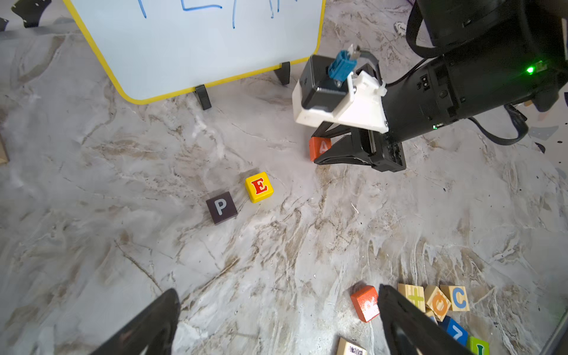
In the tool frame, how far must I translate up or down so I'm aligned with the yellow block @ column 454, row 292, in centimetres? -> Move the gripper 16.5 centimetres down.
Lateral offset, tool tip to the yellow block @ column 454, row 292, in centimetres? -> Approximately 24.4 centimetres right.
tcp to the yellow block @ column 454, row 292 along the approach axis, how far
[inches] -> Roughly 4.9 inches ahead of the tips.
